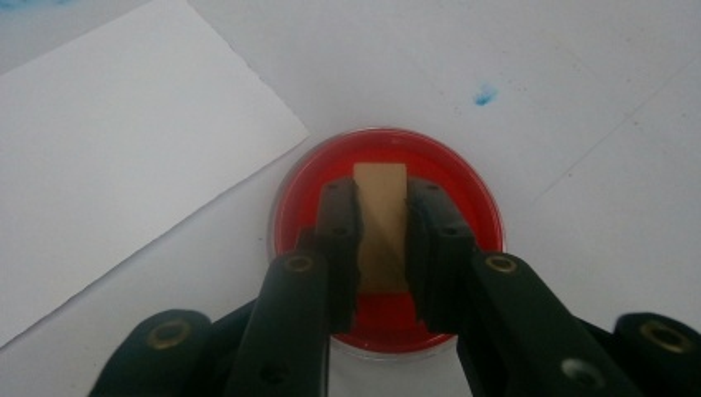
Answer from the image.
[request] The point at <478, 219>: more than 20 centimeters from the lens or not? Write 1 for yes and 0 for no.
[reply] 0
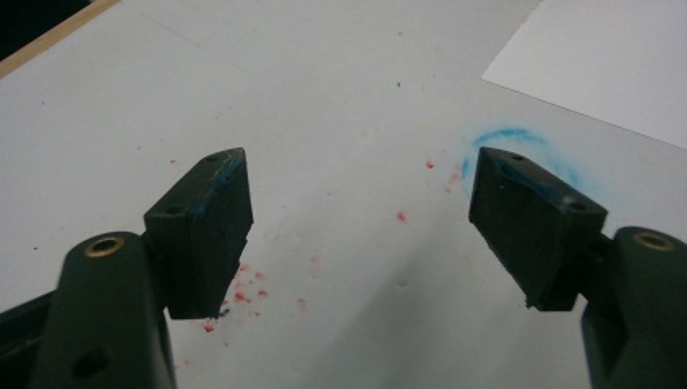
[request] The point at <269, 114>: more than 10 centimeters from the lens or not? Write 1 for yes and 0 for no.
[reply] 1
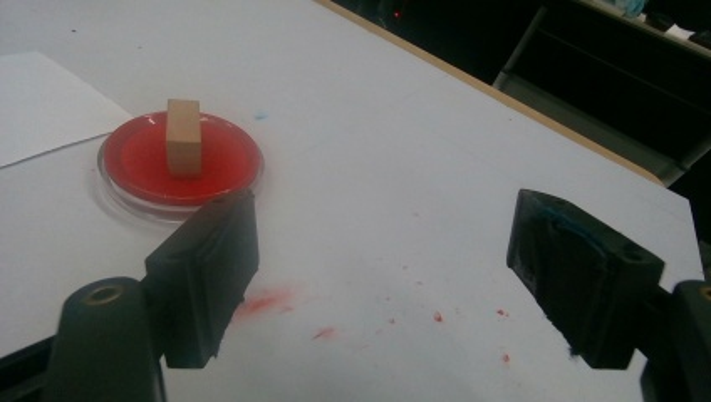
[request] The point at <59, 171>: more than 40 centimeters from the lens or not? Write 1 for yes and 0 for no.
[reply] 0
